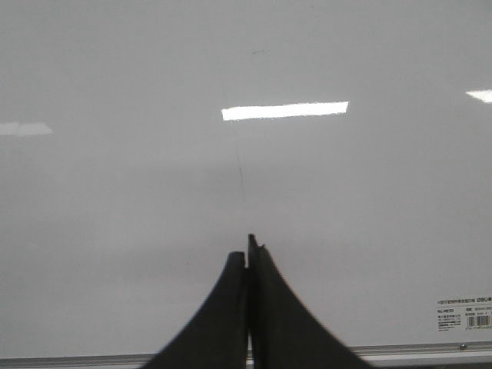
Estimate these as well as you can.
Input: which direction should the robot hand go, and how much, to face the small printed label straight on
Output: 17.7 centimetres right; 14.7 centimetres down
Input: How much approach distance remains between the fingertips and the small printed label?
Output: 15.9 centimetres
